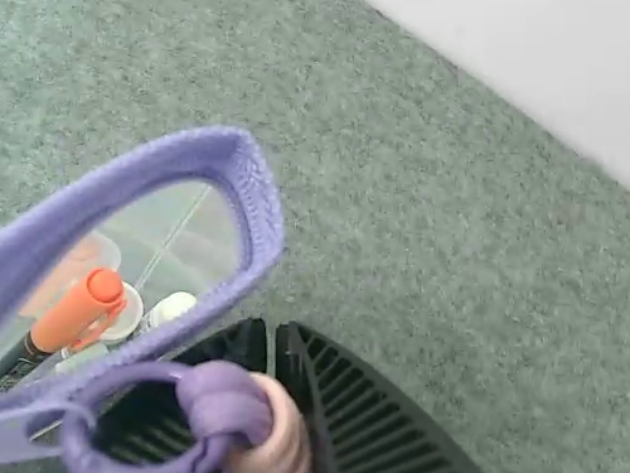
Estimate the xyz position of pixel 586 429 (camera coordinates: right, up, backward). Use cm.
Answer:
(15.3, -10.9, -32.3)

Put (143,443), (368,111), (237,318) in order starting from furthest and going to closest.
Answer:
1. (368,111)
2. (237,318)
3. (143,443)

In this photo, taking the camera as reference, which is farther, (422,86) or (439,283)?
(422,86)

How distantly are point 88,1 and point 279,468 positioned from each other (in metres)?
0.348

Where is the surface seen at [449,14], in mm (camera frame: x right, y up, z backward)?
(91, 150, -383)

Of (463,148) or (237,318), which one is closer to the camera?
(237,318)

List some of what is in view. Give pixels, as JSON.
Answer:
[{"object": "orange-capped pen", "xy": [77, 309]}]

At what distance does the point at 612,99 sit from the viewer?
360 mm

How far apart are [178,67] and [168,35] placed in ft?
0.079

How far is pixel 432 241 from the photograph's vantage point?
0.347 metres

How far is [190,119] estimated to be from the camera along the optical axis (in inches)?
13.43

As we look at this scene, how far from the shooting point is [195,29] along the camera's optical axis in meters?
0.366

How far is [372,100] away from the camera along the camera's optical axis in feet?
1.235

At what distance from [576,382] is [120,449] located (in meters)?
0.312

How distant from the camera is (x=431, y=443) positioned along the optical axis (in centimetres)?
8.7

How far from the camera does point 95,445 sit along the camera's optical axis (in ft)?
0.272

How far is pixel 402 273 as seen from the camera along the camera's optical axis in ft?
1.097

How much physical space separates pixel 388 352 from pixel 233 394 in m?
0.234
